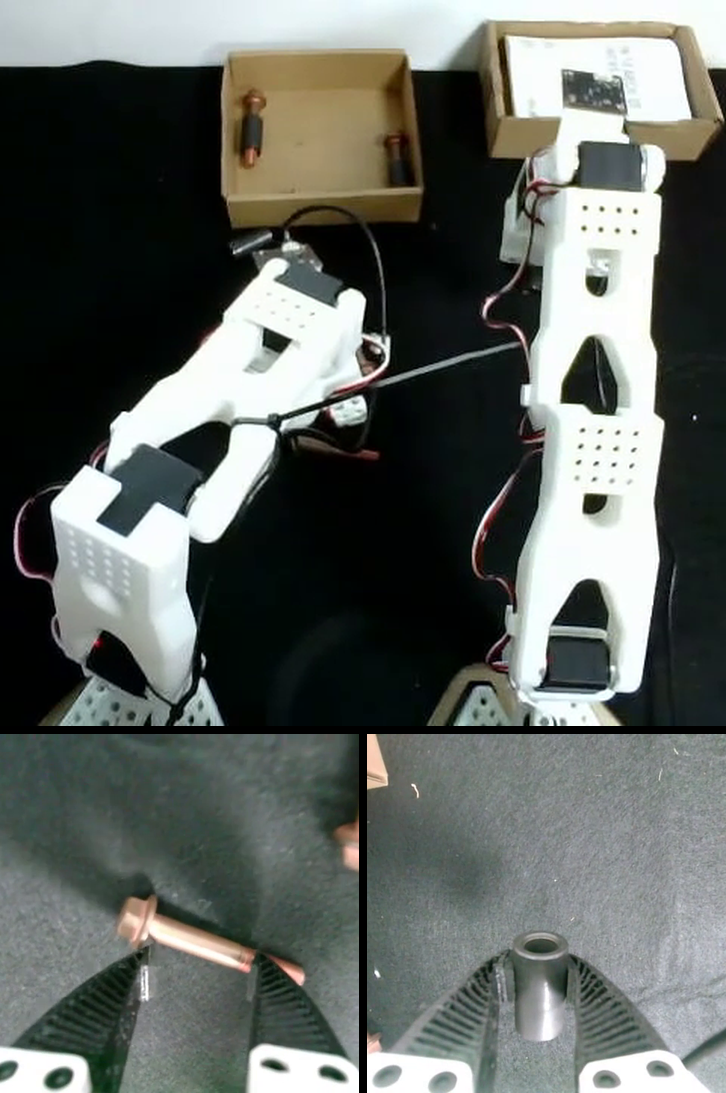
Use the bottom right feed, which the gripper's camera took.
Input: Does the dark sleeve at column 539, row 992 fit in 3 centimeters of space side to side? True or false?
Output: true
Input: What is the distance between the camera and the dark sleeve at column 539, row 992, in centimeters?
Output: Approximately 11.8 centimeters.
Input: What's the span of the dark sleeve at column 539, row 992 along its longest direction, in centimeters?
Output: Roughly 4.1 centimeters.
